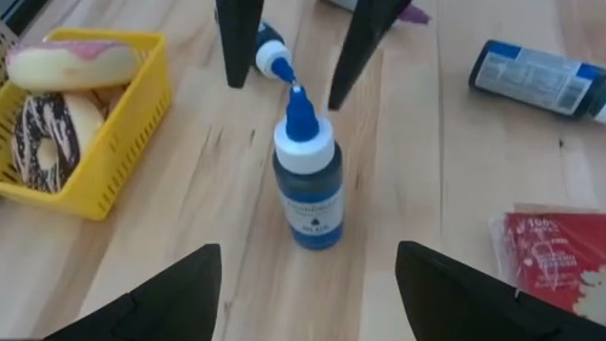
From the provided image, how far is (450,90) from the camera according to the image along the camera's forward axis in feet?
1.032

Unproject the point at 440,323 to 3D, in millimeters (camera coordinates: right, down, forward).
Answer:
(29, 33, 84)

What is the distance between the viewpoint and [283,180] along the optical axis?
193 mm

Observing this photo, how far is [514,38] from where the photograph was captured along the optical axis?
34.0cm

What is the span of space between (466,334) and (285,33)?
0.349 meters

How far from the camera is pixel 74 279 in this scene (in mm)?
254

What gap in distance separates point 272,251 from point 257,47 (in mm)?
171

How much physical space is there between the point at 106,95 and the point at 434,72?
0.253 m

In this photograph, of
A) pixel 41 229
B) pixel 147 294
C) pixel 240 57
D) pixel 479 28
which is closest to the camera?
pixel 147 294

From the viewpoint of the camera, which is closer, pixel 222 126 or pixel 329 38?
pixel 222 126

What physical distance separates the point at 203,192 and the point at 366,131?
0.427 feet

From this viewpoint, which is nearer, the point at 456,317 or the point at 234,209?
the point at 456,317

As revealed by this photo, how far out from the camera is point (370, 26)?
16.8 cm

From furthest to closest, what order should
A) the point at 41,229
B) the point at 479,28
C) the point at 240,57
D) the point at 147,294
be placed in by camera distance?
the point at 479,28 > the point at 41,229 > the point at 240,57 > the point at 147,294

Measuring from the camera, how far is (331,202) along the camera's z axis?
0.205 m

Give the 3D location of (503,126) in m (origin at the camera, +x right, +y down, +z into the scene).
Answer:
(0.142, -0.031, 0.289)

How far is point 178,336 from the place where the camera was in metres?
0.069

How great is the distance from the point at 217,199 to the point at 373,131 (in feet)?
0.414

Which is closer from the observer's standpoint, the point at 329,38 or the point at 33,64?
the point at 33,64

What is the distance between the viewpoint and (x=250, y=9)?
0.628ft

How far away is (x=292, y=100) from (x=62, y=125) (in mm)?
176

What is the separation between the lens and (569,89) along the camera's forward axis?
0.266 metres

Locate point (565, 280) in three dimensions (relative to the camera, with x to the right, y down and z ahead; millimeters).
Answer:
(137, 58, 210)
